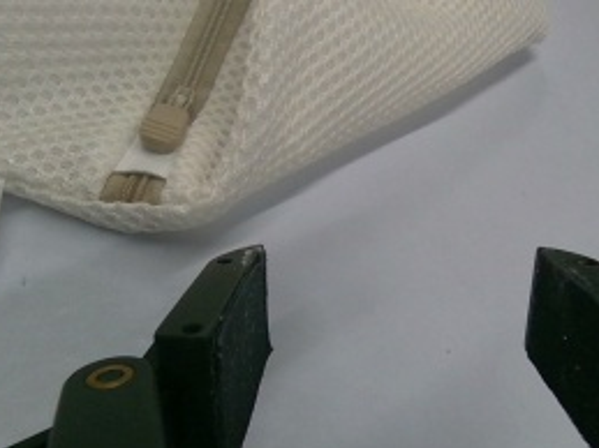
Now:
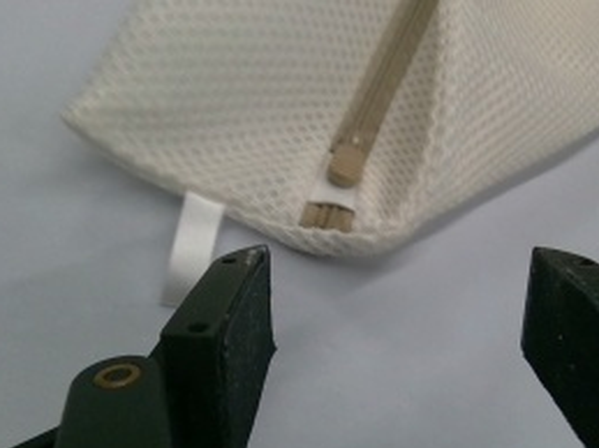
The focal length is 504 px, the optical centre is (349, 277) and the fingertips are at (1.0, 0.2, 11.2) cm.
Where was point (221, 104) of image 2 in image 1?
out of view
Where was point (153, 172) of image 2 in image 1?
out of view
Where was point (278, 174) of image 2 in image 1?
[74, 141]
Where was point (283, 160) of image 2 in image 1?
[83, 125]
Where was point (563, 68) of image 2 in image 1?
[425, 5]
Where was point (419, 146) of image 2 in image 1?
[242, 100]
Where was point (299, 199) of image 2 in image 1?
[99, 170]
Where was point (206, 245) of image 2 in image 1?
out of view
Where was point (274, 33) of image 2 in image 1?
out of view
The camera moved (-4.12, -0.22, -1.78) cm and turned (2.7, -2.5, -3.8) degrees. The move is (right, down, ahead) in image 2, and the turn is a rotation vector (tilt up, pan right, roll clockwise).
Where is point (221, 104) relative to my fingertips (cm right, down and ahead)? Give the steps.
Match in image 1: out of view, so can't triangulate
Estimated depth ~ 14.7 cm
Right of the camera = (x - centre x) * depth / focal length = (221 - 349) * 14.7 / 504 = -3.7 cm
Down from the camera = (y - centre y) * depth / focal length = (104 - 277) * 14.7 / 504 = -5.0 cm
Offset = (right, down, depth) - fingertips = (-3.7, -5.0, 14.7) - (1.0, 0.2, 11.2) = (-4.7, -5.2, 3.5) cm
If I closed now, would that point be between the fingertips? no
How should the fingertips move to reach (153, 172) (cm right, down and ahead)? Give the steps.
Match in image 1: out of view, so can't triangulate
Estimated depth ~ 13.6 cm
Right of the camera = (x - centre x) * depth / focal length = (153 - 349) * 13.6 / 504 = -5.3 cm
Down from the camera = (y - centre y) * depth / focal length = (172 - 277) * 13.6 / 504 = -2.8 cm
Offset = (right, down, depth) - fingertips = (-5.3, -2.8, 13.6) - (1.0, 0.2, 11.2) = (-6.3, -3.0, 2.4) cm
If I closed now, would that point be between the fingertips? no
